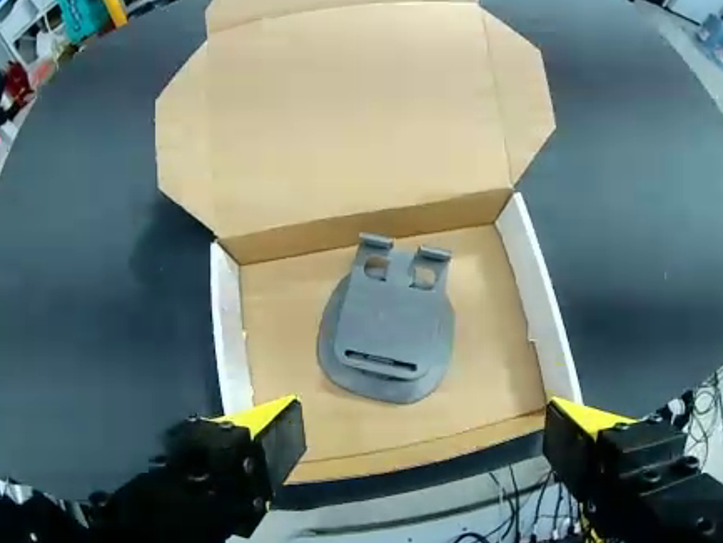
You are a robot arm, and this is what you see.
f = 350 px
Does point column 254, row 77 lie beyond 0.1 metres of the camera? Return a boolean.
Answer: True
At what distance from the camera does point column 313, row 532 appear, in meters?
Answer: 0.791
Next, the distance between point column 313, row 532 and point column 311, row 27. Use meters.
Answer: 1.075
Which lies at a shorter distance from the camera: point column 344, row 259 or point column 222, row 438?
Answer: point column 222, row 438
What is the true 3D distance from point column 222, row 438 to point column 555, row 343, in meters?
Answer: 0.176
